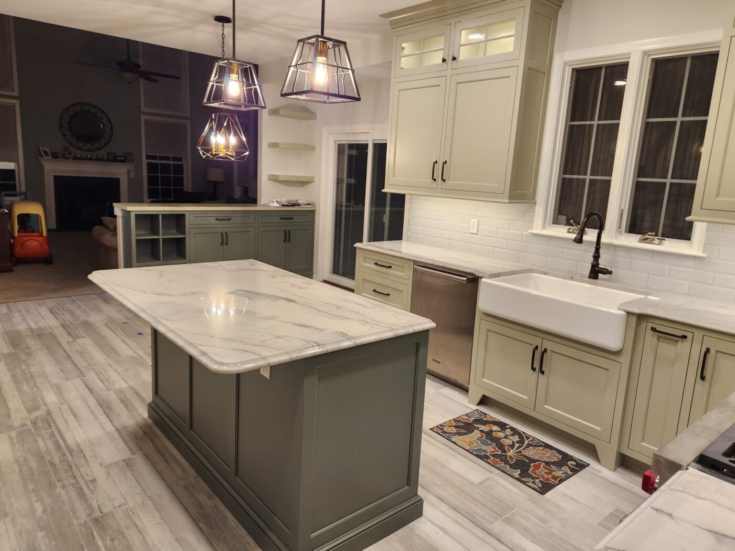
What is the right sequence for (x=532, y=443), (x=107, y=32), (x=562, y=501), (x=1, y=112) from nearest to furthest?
(x=562, y=501), (x=532, y=443), (x=107, y=32), (x=1, y=112)

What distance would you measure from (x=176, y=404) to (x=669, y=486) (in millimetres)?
2424

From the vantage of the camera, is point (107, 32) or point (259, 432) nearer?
point (259, 432)

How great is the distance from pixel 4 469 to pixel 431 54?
3.70 meters

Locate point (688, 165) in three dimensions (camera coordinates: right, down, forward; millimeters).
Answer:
(1871, -644, 2977)

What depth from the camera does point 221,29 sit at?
15.4 feet

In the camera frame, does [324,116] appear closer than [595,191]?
No

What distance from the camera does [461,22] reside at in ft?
11.8

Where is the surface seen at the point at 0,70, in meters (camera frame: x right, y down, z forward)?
(-6.61, -3.70, 9.21)

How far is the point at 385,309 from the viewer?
89.1 inches

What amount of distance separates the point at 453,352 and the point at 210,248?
338cm

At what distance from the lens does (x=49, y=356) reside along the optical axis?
13.0ft

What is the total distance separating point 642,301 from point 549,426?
944mm

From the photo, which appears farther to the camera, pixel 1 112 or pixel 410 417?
pixel 1 112

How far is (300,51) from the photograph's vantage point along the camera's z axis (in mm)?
2184

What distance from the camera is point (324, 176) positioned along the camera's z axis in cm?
642

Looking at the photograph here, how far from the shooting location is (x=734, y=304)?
2.71 metres

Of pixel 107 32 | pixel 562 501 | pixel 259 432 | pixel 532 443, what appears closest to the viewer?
pixel 259 432

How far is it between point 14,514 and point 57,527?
0.74 ft

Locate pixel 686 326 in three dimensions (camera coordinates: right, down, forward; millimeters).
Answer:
(1486, 239, 2381)

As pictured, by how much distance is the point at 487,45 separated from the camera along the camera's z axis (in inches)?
137

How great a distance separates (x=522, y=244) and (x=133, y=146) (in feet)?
31.5

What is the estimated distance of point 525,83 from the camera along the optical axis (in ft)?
10.9
